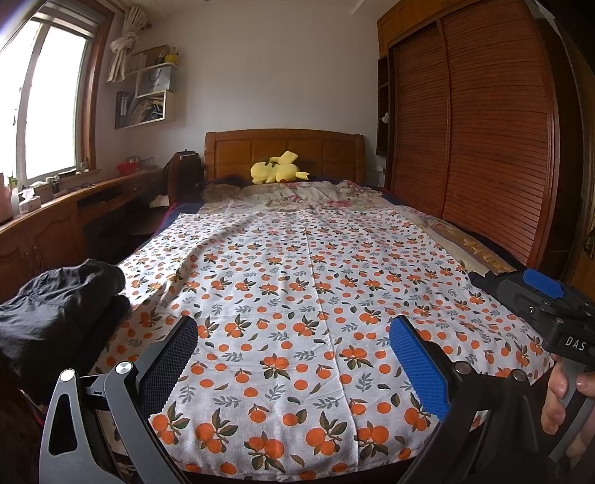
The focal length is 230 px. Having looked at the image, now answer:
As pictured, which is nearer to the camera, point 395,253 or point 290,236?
point 395,253

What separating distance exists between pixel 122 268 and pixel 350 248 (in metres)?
0.82

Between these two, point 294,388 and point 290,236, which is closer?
point 294,388

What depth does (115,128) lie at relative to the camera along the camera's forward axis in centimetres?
151.6

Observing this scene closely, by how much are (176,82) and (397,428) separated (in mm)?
2679

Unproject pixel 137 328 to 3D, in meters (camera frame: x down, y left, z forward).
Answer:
(0.181, 0.342, 0.388)

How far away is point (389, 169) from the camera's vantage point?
5.974 ft

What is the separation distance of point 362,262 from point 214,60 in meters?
2.29

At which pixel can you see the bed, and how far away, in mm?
(485, 258), 672 mm

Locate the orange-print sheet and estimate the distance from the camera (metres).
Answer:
[295,285], 0.604 metres

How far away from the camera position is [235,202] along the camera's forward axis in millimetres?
1503

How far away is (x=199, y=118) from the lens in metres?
1.87

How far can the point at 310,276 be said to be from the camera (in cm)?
65.0

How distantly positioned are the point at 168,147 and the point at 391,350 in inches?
94.37

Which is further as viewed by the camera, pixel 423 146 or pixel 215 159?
pixel 215 159

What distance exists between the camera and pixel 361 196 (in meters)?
1.72

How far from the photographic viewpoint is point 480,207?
887 millimetres

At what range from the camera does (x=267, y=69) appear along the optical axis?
5.839ft

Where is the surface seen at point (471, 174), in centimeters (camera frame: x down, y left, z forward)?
(-35.9, -89.5, 92.5)
